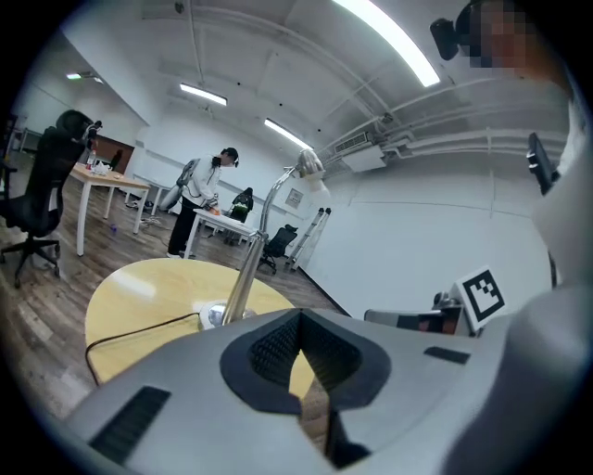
Depth estimate for point <234, 201>, please. 10.3 feet
If I'm looking through this camera, how far away is point <250, 158>? 12.3 feet
What is the distance between point <237, 120> and point <358, 162>, measured point to point? 11.7 feet
Point <393, 232> — depth? 6.7 feet
depth of point <398, 180> 7.2 feet
